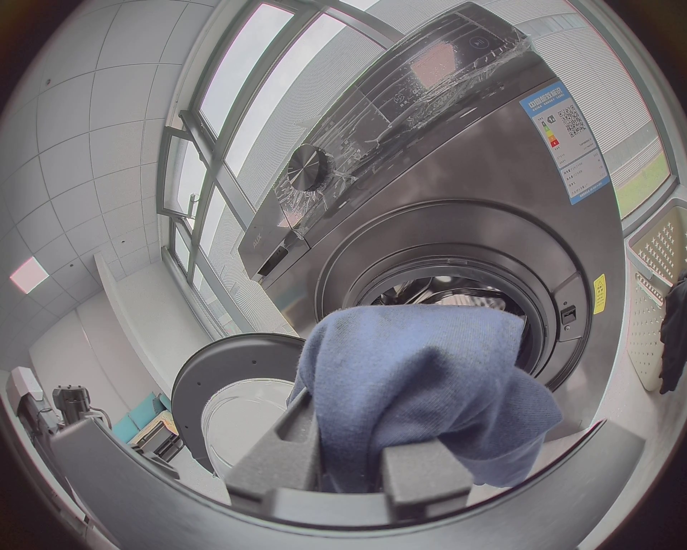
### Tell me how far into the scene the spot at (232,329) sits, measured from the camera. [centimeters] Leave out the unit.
279.1

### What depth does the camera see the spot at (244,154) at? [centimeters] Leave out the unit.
122.8

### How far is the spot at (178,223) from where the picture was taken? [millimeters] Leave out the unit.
2264

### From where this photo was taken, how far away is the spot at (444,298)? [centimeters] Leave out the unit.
51.1

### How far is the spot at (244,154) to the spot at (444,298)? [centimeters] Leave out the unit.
167.3

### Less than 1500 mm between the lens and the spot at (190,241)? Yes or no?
no

